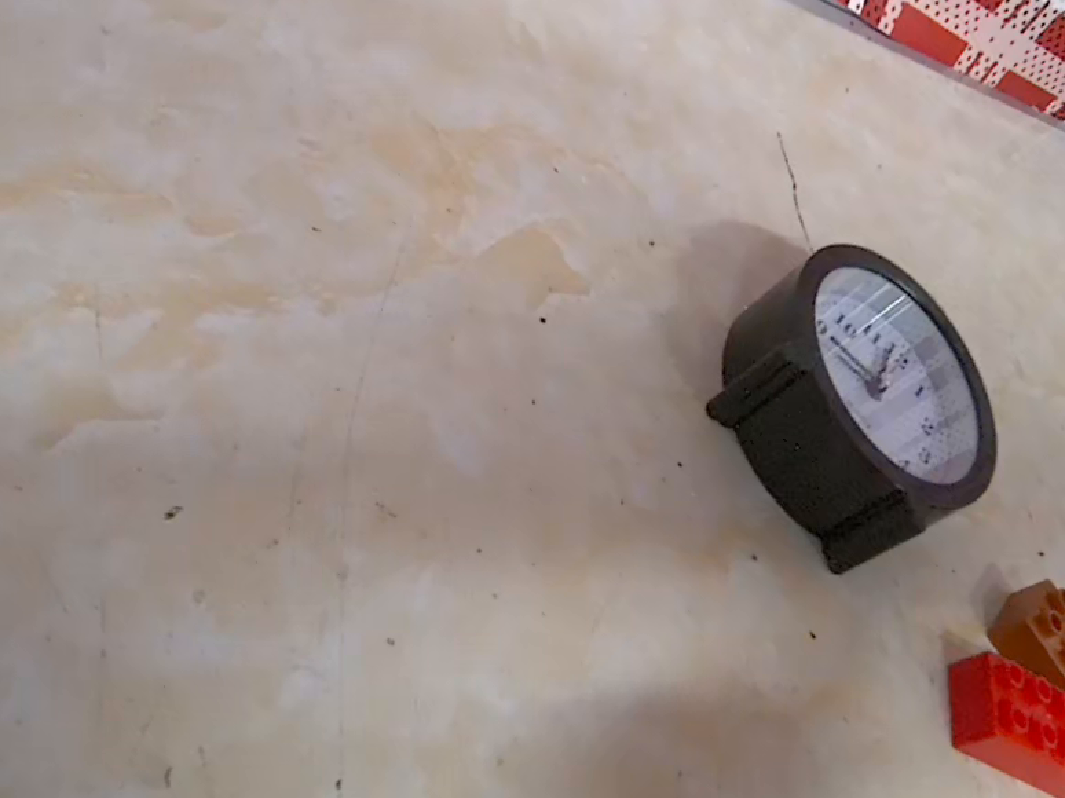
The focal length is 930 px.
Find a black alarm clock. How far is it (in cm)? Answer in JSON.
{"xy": [856, 406], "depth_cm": 34.3}
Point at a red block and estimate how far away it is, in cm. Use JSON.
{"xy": [1021, 721], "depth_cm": 33.3}
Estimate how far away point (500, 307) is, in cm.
30.1
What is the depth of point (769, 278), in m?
0.391
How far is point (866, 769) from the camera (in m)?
0.310
